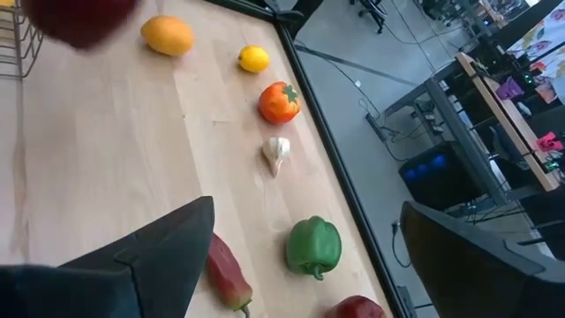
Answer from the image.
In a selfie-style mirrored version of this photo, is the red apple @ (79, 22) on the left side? no
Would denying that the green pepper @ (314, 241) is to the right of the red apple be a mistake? yes
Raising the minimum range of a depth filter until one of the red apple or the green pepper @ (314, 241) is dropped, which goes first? the red apple
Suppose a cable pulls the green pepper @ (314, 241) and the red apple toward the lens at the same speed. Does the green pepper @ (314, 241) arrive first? no
